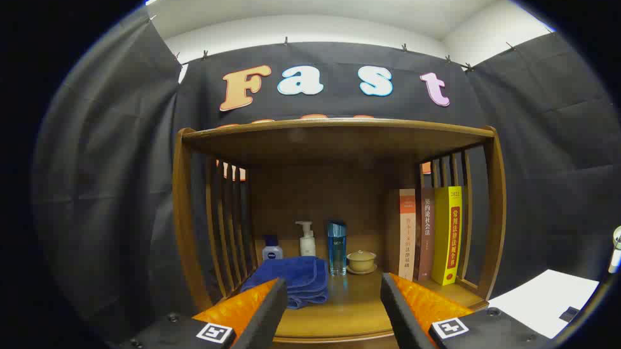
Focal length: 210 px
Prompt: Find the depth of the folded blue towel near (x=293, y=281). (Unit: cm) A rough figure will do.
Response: 38 cm

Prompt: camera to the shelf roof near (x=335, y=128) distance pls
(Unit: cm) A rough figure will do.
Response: 30 cm

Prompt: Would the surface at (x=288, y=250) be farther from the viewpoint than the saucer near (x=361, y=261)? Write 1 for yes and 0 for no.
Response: 1

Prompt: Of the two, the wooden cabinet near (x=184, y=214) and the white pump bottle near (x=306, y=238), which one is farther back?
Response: The white pump bottle

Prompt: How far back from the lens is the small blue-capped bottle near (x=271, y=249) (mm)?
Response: 556 mm

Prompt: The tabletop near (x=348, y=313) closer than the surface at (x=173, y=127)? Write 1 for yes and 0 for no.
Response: 1

